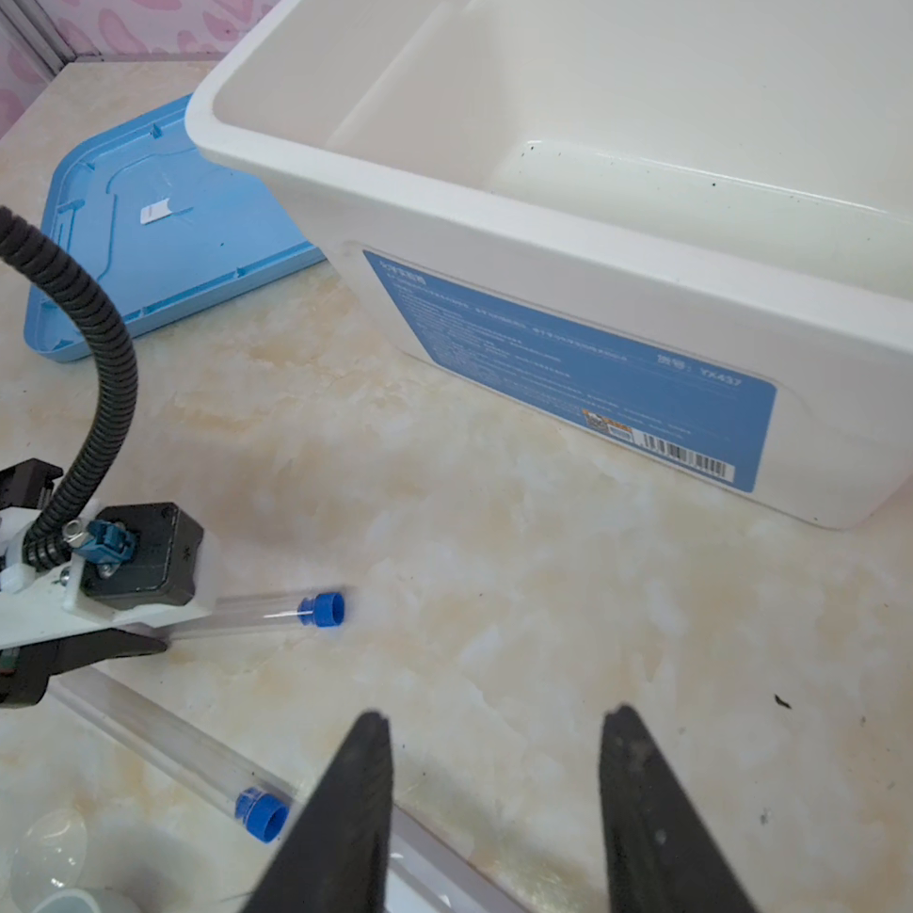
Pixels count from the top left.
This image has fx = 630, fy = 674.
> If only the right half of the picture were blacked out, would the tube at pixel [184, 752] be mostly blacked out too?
No.
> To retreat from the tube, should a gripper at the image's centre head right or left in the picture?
Right.
